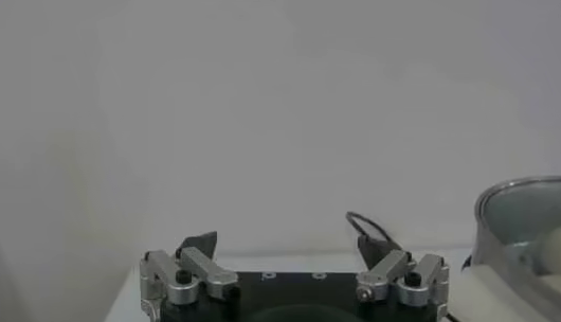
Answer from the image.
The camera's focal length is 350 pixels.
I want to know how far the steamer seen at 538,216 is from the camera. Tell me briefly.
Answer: 34.3 cm from the camera.
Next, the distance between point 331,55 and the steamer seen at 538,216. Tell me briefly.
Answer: It comes to 31.3 cm.
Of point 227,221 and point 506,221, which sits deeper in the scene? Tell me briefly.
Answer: It's point 227,221.
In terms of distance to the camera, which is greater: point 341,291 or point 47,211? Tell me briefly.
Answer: My answer is point 47,211.
